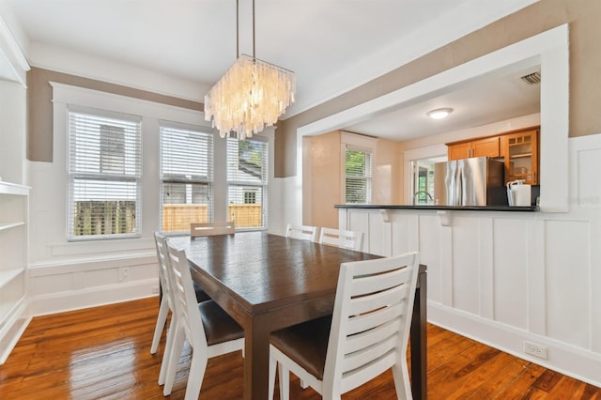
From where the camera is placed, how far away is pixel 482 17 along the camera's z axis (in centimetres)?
209

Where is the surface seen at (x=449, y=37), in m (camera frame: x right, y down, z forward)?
(1.22, -1.34, 2.28)

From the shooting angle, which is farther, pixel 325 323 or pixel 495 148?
pixel 495 148

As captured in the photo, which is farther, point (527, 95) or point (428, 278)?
point (527, 95)

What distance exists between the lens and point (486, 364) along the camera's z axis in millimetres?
1903

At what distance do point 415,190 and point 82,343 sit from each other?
232 inches

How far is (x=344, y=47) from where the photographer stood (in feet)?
9.32

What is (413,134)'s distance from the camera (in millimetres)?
5547

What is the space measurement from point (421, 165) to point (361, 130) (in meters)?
1.94

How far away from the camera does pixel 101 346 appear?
214cm

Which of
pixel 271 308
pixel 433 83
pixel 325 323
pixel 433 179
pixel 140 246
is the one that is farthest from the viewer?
pixel 433 179

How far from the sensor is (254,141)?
4.29 metres

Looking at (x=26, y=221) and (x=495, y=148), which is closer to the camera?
(x=26, y=221)

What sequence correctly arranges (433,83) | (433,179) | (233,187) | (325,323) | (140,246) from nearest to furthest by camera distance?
1. (325,323)
2. (433,83)
3. (140,246)
4. (233,187)
5. (433,179)

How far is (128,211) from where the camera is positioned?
337cm

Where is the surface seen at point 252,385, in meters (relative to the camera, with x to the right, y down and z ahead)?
(-0.16, 0.63, 0.94)

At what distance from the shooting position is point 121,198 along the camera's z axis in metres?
3.33

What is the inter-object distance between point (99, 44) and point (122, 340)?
2862 millimetres

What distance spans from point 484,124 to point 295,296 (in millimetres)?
5102

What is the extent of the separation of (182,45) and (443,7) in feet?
7.99

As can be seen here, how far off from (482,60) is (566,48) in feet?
1.56

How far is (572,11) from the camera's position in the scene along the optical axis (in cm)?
174

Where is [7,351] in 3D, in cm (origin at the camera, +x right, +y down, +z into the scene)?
(-214, 110, 202)
